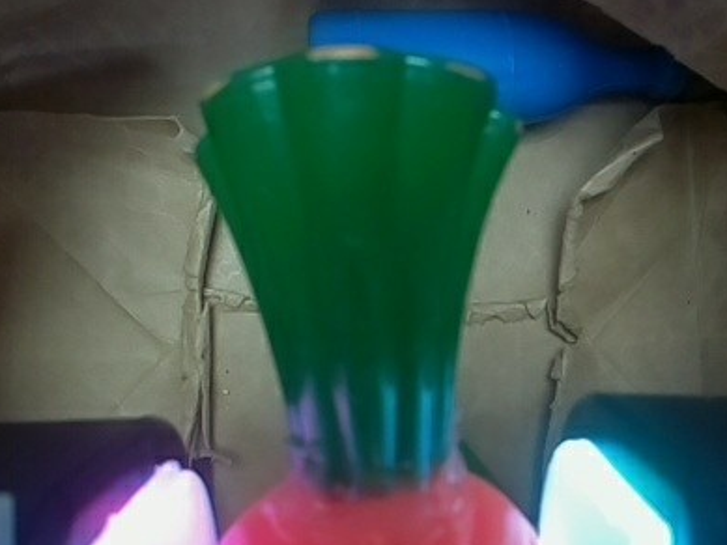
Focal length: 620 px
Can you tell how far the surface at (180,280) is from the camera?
About 18.2 centimetres.
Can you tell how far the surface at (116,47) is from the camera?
About 17.7 centimetres.
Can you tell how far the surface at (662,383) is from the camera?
About 19.6 centimetres.
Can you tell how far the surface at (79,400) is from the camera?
About 18.3 centimetres.
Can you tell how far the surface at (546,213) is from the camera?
About 19.2 centimetres.
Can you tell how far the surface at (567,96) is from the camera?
About 17.2 centimetres.
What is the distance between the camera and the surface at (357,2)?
About 17.3 centimetres.
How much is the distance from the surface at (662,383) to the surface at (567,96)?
About 9.6 centimetres.
